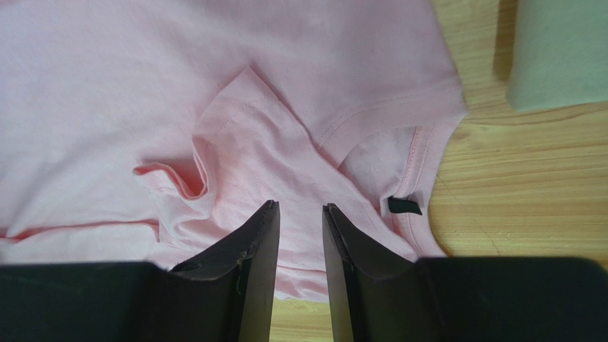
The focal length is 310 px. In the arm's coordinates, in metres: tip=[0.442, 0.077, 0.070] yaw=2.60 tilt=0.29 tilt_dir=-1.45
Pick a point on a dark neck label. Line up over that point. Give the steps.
Dark neck label: pixel (404, 206)
Spot straight below the gripper: (314, 149)
Offset right in the image ~ 0.060 m
Offset up in the image ~ -0.036 m
Image right, in the arm's axes = (cos(yaw), sin(yaw)) = (cos(2.60), sin(2.60)) = (-0.857, 0.516)
Image up, in the arm's axes = (-sin(yaw), cos(yaw)) = (-0.516, -0.857)
Move = offset right * image right + offset up * image up = 0.060 * (-0.857, 0.516) + (-0.036) * (-0.516, -0.857) = (-0.033, 0.062) m
Goal = tip + move = (0.442, 0.077) + (-0.033, 0.062) = (0.409, 0.139) m
Length of the move = sqrt((-0.033)**2 + 0.062**2) = 0.070 m
Lined up to begin with (within 0.02 m)? 0.070 >= 0.02, so no
